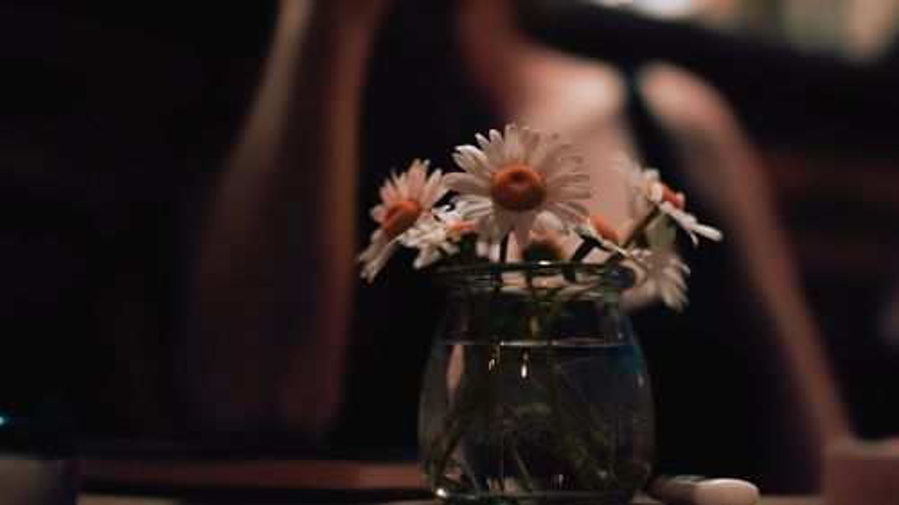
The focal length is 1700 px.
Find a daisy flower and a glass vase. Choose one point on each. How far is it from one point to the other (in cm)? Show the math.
Daisy flower: at (518, 184), depth ≈ 53.4 cm
Glass vase: at (536, 389), depth ≈ 54.4 cm
Gap across the image ≈ 6.6 cm
Depth gap = 54.4 - 53.4 = 1.0 cm
Straight-line distance = √(gap across the image² + depth gap²) = √(6.6² + 1.0²) = 6.7 cm
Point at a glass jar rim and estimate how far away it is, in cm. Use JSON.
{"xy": [543, 272], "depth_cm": 54.9}
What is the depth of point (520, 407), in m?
0.542
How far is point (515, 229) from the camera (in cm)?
53.4
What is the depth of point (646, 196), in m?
0.565
